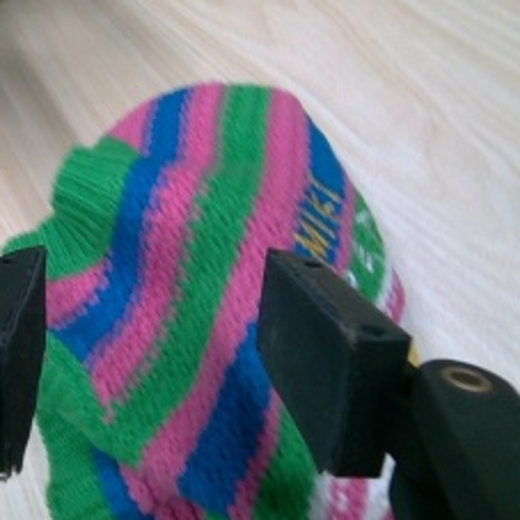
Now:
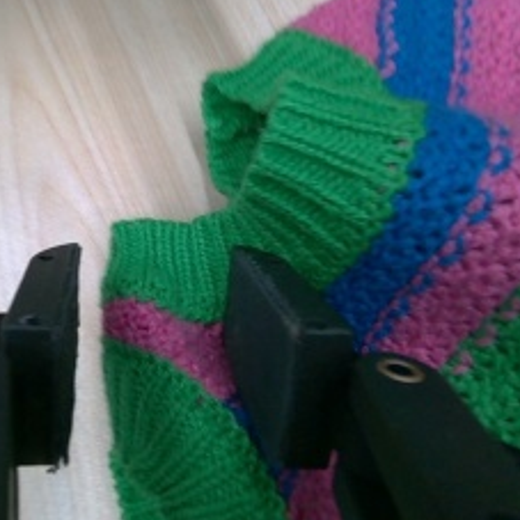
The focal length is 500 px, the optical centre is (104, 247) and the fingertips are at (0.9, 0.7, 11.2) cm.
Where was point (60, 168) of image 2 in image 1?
out of view
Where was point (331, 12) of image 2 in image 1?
[124, 125]
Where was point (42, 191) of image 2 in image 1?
out of view
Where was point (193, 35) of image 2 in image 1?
[59, 148]
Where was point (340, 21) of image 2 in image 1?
[128, 129]
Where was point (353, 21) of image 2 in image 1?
[134, 128]
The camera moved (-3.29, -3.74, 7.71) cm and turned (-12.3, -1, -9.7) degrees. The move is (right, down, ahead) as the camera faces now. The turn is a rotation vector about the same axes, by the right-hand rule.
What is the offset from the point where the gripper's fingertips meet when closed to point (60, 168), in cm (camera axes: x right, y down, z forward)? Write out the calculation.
In image 1: out of view, so can't triangulate
Estimated depth: about 15.3 cm
Right of the camera = (x - centre x) * depth / focal length = (60 - 104) * 15.3 / 500 = -1.3 cm
Down from the camera = (y - centre y) * depth / focal length = (168 - 247) * 15.3 / 500 = -2.4 cm
Offset = (right, down, depth) - fingertips = (-1.3, -2.4, 15.3) - (0.9, 0.7, 11.2) = (-2.2, -3.1, 4.1) cm
Between the fingers? no
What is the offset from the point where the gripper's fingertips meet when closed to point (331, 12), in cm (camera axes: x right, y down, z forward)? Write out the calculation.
In image 1: (124, 125)
Lens distortion: small
Corrected for the turn = (124, 125) rotated by (12.3, 1, 9.7) degrees = (166, 10)
Parallax in x = 166 - 331 = -165 px
Pixels from centre = 166 - 104 = 62 px
Depth = (focal length * move right - pixels from centre * move ahead) / parallax = (500 * (-3.29) - 62 * 7.71) / (-165) = (-1645 - 478.02) / (-165) = -2123.02 / (-165) = 12.9 cm
Right of the camera = (x - centre x) * depth / focal length = (331 - 104) * 12.9 / 500 = 5.9 cm
Down from the camera = (y - centre y) * depth / focal length = (12 - 247) * 12.9 / 500 = -6.1 cm
Offset = (right, down, depth) - fingertips = (5.9, -6.1, 12.9) - (0.9, 0.7, 11.2) = (5.0, -6.8, 1.7) cm
Between the fingers? no
